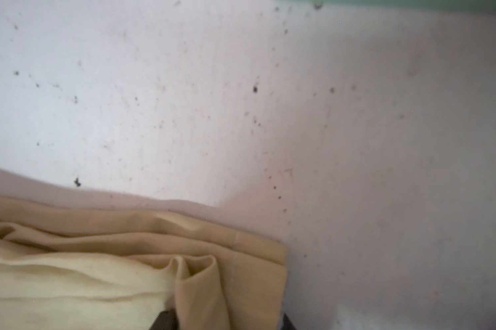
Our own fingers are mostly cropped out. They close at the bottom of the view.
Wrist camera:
What's the spacing between the jaw tips and the cream cloth at <57, 283>?
Answer: 7.7 cm
